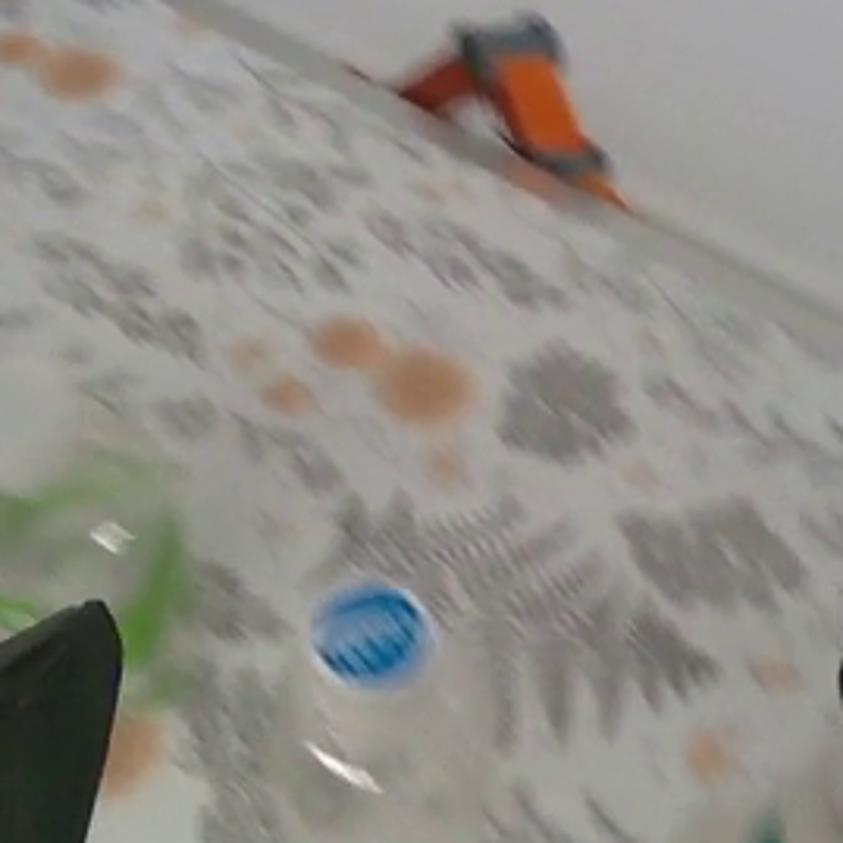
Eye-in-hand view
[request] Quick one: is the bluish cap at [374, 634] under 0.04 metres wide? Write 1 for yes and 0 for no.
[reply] 1
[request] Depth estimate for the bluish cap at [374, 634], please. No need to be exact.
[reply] 28 centimetres
